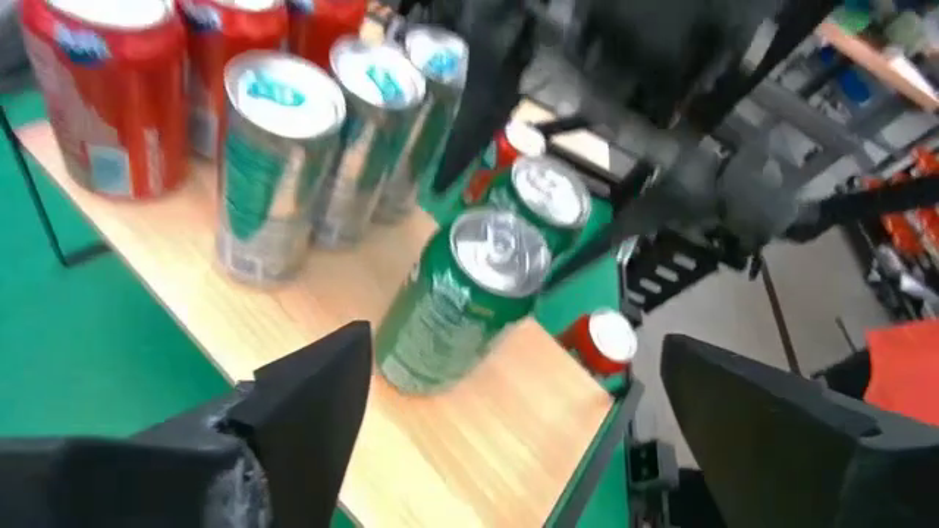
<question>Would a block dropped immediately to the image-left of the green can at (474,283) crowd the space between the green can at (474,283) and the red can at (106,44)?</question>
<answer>yes</answer>
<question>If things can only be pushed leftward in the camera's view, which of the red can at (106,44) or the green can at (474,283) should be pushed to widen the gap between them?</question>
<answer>the red can</answer>
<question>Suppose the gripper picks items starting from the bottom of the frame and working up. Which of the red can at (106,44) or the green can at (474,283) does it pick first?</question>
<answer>the green can</answer>
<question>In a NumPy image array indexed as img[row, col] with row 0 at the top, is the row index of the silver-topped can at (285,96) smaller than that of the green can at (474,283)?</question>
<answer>yes</answer>
